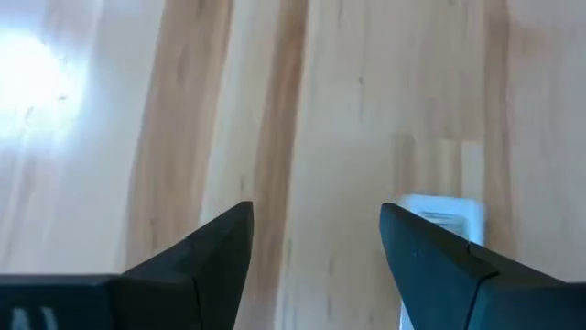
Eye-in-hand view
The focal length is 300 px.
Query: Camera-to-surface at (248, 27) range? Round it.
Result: Depth: 7 in.
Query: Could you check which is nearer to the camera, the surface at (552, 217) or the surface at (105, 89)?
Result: Going with the surface at (552, 217).
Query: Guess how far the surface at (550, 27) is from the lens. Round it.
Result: Around 6 in.
